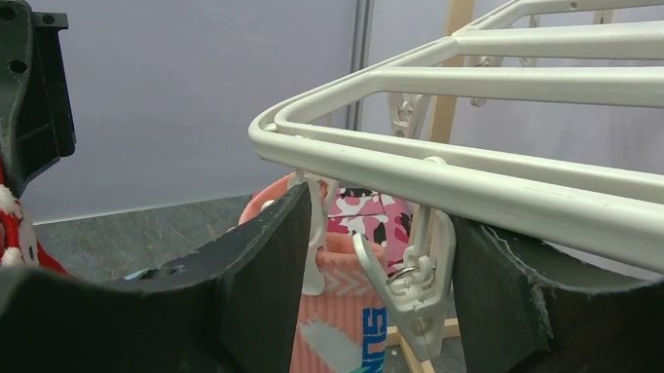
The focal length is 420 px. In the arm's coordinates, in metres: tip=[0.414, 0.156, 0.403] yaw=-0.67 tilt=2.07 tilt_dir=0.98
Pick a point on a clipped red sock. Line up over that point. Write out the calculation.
Clipped red sock: pixel (12, 248)
Where the gripper would land: (377, 190)
Gap right in the image ~ -0.154 m
Gap up in the image ~ 0.022 m (measured parallel to the ground, though from here the point appears below the landing spot)
Image right, in the arm's axes = (cos(yaw), sin(yaw)) = (cos(-0.67), sin(-0.67)) = (0.784, -0.621)
Image up, in the arm's axes = (-sin(yaw), cos(yaw)) = (0.621, 0.784)
Move = gap right * image right + gap up * image up = -0.154 * (0.784, -0.621) + 0.022 * (0.621, 0.784) = (-0.107, 0.113) m
Target = tip + move = (0.414, 0.156) + (-0.107, 0.113) = (0.307, 0.269) m
Length of the move = sqrt((-0.107)**2 + 0.113**2) = 0.156 m
Lined up before moving (within 0.02 m)? 0.156 >= 0.02, so no
